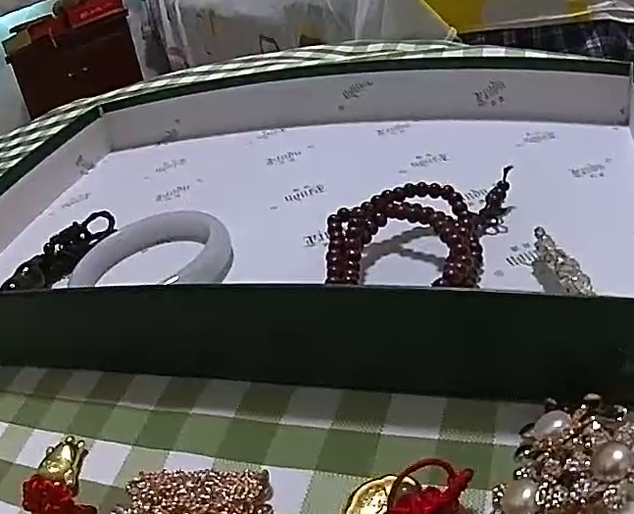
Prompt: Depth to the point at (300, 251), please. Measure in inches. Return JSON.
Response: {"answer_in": 9.0}

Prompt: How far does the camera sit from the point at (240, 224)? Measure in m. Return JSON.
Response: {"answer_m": 0.260}

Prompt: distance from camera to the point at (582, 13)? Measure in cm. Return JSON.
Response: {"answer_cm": 58.2}

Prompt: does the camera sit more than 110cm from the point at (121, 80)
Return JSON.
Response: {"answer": true}

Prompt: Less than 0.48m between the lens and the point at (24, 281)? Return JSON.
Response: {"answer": true}

